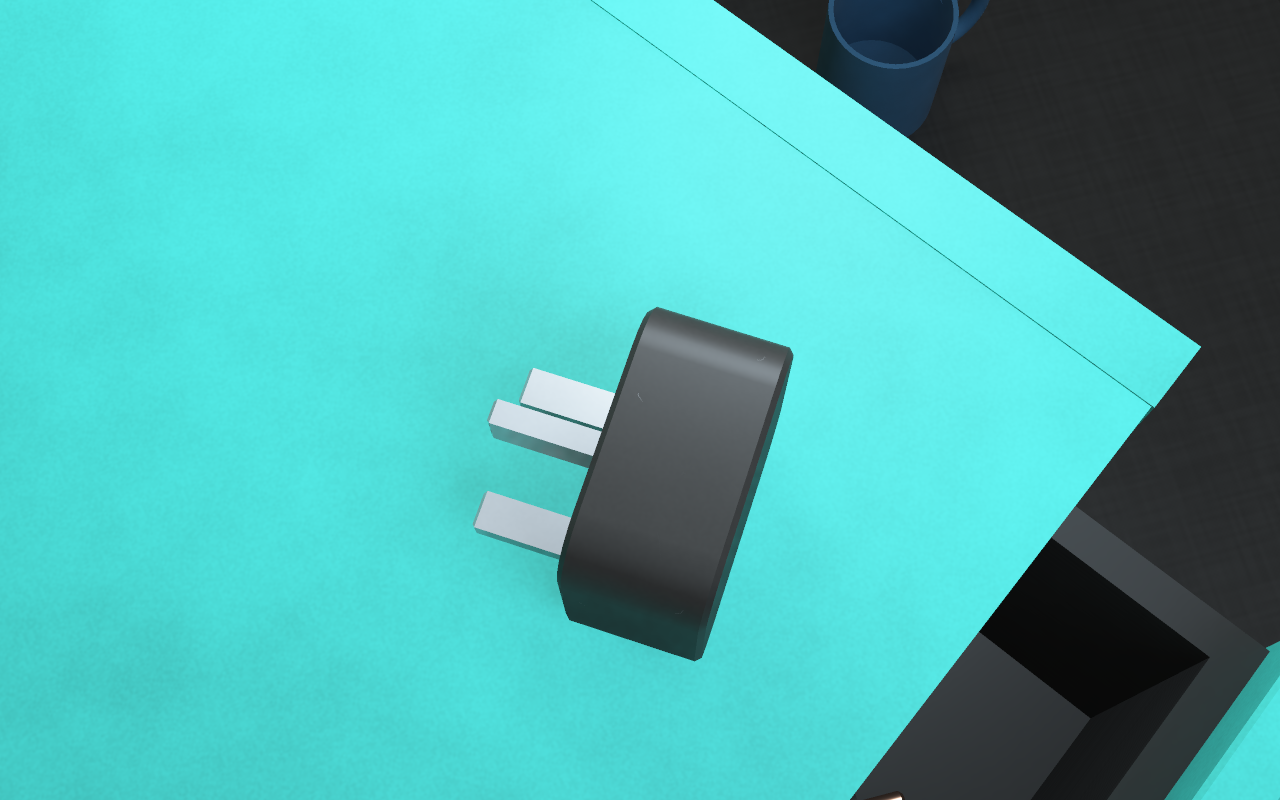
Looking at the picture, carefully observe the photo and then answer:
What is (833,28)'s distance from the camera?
957mm

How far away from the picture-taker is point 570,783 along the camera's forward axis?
0.269m

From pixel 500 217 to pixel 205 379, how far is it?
0.194 feet

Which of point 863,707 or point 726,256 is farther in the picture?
point 726,256

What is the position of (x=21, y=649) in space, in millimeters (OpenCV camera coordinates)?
(-102, 41, 276)

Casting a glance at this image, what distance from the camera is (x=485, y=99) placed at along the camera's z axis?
1.006 ft

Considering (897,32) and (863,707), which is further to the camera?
(897,32)

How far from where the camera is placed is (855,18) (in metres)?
1.028

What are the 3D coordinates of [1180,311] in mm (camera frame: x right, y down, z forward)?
(325, -53, 1005)

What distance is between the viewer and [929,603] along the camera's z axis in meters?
0.277

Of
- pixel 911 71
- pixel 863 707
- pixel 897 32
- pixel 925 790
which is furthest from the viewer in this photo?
pixel 897 32

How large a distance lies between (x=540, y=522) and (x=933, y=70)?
75.6 centimetres

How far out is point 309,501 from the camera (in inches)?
11.16

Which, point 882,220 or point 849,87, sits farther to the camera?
point 849,87

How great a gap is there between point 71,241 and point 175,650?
77mm

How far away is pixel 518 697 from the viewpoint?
0.273 metres

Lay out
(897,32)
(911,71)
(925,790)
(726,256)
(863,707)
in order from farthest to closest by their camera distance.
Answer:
(897,32) > (911,71) > (925,790) > (726,256) > (863,707)

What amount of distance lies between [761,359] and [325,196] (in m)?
0.098

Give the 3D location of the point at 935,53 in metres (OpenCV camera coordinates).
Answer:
(0.168, -0.197, 0.951)

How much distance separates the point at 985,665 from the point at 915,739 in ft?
0.082

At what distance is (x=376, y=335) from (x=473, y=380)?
1.9cm

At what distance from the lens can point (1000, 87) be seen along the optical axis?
1.052m

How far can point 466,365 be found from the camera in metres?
0.291
